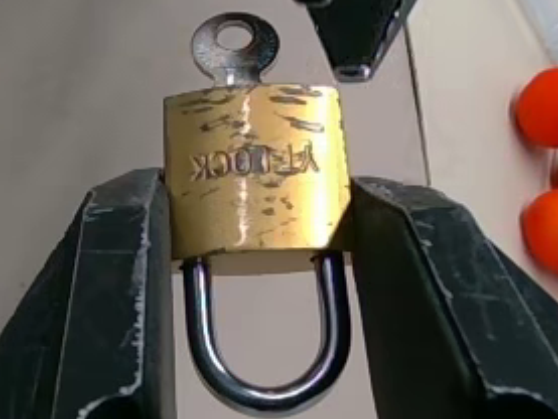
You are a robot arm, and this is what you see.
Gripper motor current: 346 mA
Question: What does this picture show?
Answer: A brass padlock with a key in it is held upside down between two dark gripper jaws, with round orange-red objects off to the right.

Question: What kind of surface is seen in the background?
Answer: A light, tiled-looking surface

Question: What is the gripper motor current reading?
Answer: 346 mA

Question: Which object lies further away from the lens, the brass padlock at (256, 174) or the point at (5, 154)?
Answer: The point at (5, 154)

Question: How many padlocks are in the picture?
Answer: There is one padlock.

